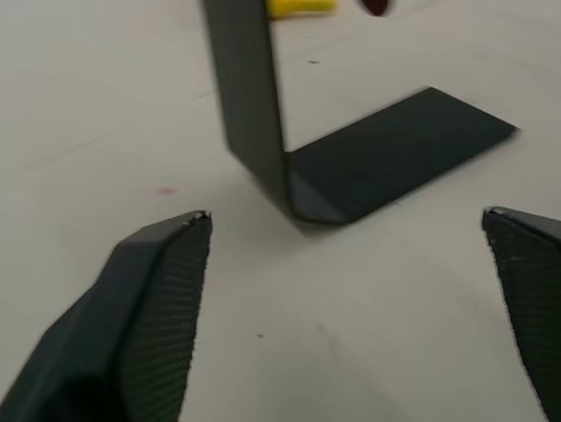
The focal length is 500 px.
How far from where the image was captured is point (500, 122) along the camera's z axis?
8.43 inches

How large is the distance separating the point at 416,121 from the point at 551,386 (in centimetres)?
16.6

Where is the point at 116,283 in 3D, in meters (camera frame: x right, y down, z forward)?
(-0.022, 0.009, 0.068)

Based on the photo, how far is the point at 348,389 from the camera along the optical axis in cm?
13.8

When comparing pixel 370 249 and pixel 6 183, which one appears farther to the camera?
pixel 6 183

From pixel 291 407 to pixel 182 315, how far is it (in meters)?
0.069

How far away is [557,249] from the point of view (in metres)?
0.070

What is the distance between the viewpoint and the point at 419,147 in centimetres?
20.9

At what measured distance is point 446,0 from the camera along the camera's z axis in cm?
32.5

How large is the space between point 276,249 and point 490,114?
11.9 cm

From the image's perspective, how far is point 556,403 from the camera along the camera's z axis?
72mm

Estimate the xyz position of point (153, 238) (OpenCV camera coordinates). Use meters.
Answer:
(-0.019, 0.004, 0.078)

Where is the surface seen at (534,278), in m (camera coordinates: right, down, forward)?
(0.041, 0.011, 0.078)

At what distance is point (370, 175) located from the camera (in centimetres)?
20.0

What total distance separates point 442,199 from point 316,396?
90 millimetres

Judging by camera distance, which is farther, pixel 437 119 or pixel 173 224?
pixel 437 119

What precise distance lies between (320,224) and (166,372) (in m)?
0.121

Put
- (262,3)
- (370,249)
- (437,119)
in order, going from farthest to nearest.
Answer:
(437,119) > (370,249) > (262,3)

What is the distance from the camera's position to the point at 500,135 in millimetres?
207

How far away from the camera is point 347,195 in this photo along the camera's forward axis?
193 millimetres

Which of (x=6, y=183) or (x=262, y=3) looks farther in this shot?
(x=6, y=183)

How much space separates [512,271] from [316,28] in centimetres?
27.3

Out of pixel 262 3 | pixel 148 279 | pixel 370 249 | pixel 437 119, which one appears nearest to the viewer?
pixel 148 279
